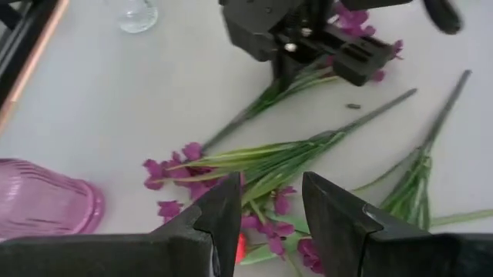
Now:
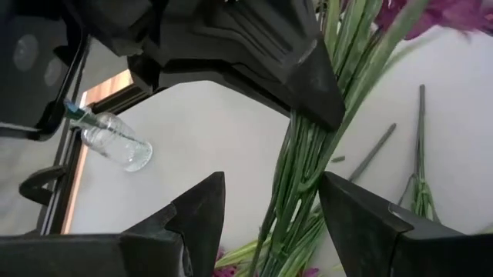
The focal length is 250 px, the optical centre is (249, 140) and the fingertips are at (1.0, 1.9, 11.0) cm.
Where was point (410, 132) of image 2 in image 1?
[434, 108]
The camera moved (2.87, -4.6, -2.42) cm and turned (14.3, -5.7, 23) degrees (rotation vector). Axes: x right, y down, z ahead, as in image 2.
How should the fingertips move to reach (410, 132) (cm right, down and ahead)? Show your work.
Match in image 1: (434, 108)
Lens distortion: small
Corrected for the turn = (434, 108) rotated by (-14.3, 5.7, -23) degrees = (450, 91)
Shift in y = 91 − 132 = -41 px
Pixels from centre = 91 − 140 = -49 px
Depth = (focal length × move down − pixels from centre × move ahead) ÷ shift = (250 × (-4.6) − (-49) × (-2.42)) ÷ (-41) = (-1150 − 118.58) ÷ (-41) = -1268.58 ÷ (-41) = 30.9 cm
Right of the camera ≈ 20.2 cm
Down from the camera ≈ -1.0 cm
From the fingertips = (right, down, depth) − fingertips = (20.2, -1.0, 30.9) − (1.0, 1.9, 11.0) = (19.2, -2.9, 19.9) cm
Would closing now pinch that exact spot? no
